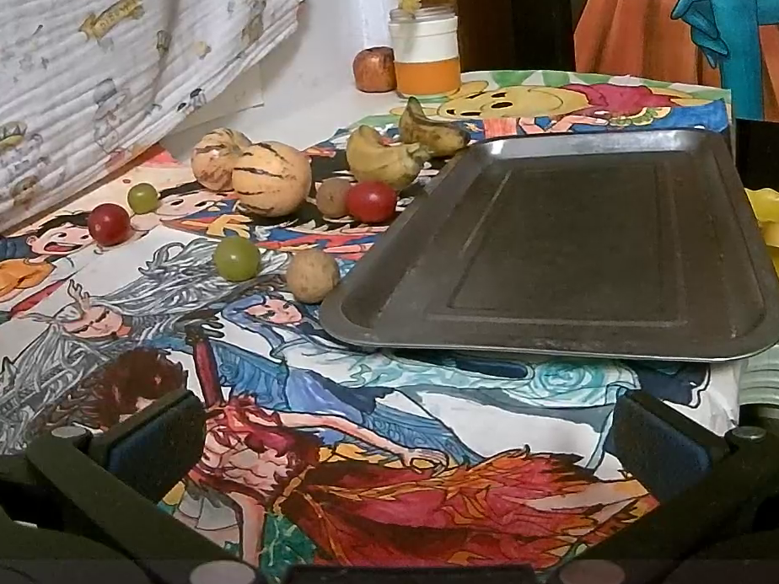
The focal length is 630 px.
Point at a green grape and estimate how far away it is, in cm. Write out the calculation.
Location: (237, 259)
Opposite edges: (217, 243), (258, 274)
Apparent size = √((258 − 217)² + (274 − 243)²) = 51 px
Physical size ≈ 3.0 cm
Distance from the camera = focal length × physical size / apparent size = 630 × 3.0 / 51 = 37.1 cm
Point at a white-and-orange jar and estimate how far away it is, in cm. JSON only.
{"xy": [426, 51], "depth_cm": 71.2}
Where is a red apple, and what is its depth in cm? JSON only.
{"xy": [373, 67], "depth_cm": 77.9}
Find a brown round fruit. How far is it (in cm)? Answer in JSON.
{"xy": [332, 195], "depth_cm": 40.9}
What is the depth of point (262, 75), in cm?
69.0
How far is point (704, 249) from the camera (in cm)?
31.1
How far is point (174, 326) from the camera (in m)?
0.298
